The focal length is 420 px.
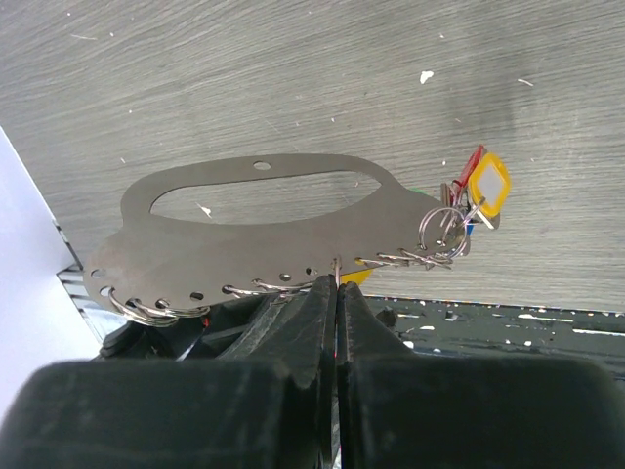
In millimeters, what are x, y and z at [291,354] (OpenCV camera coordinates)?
(-4, 24, 84)

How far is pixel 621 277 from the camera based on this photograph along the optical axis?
0.281m

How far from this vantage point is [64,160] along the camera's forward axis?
56.3 cm

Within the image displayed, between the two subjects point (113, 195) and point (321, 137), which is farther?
point (113, 195)

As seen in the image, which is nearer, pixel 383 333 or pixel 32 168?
pixel 383 333

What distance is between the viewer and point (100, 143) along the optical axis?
20.00 inches

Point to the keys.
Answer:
[487, 186]

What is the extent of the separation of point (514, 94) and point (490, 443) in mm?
282

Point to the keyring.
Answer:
[260, 234]

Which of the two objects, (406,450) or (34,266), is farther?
(34,266)

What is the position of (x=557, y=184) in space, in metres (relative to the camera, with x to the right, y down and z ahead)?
(0.167, -0.034, 0.275)

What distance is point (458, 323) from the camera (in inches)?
14.62

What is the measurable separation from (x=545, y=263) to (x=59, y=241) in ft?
2.381

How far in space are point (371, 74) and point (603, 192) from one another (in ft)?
0.584

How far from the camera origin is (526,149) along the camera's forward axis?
27.4cm

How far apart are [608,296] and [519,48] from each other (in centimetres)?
18.9

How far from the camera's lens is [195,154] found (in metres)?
0.437

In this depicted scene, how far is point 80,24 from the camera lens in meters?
0.431

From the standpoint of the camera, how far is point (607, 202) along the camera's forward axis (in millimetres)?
264
